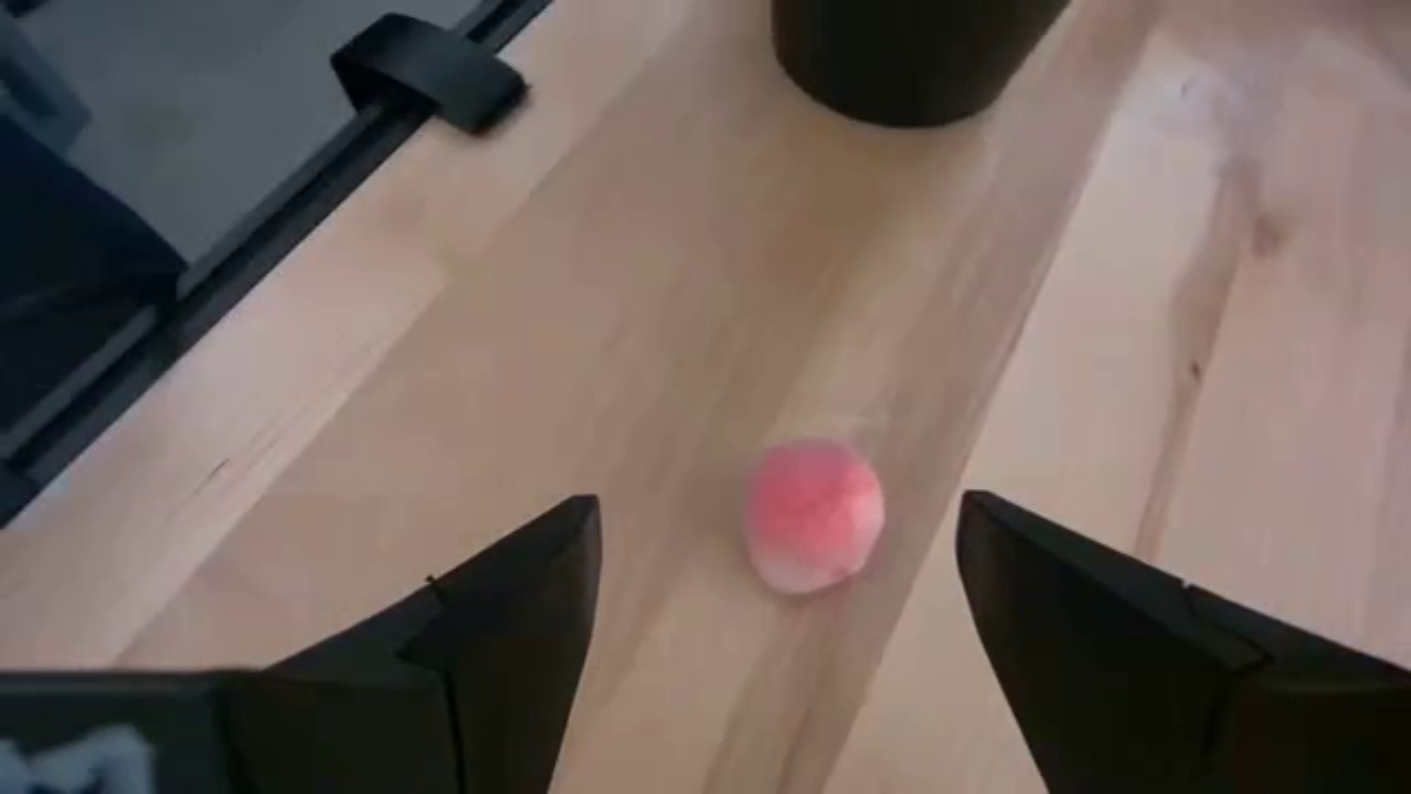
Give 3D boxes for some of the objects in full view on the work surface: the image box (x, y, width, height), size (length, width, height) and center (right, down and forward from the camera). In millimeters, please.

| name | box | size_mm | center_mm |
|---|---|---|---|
| pink pom-pom ball | [745, 439, 139, 154] | [29, 26, 26] | [22, 26, 151] |

